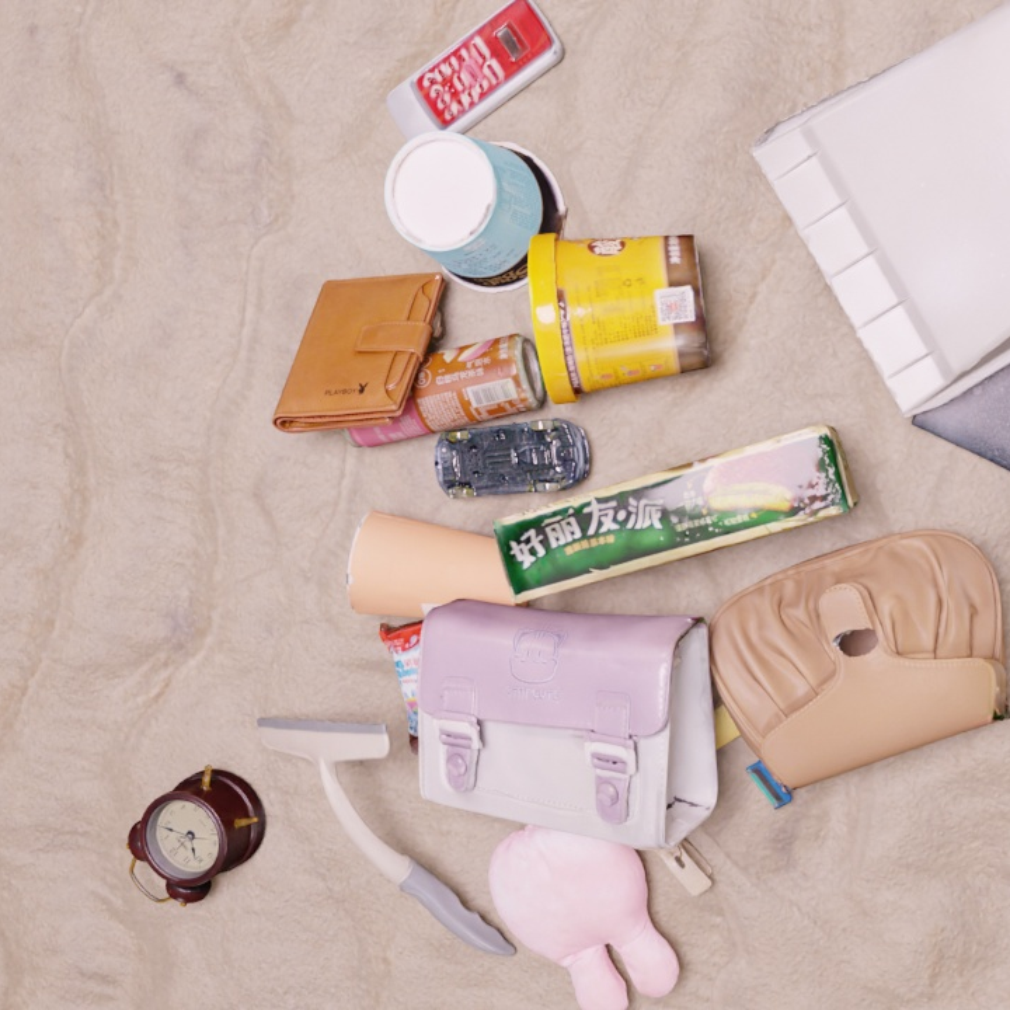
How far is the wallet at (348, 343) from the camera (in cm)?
93.1
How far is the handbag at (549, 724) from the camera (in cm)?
86.8
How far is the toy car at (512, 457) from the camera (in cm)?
95.6
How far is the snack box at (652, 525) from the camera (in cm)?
89.7
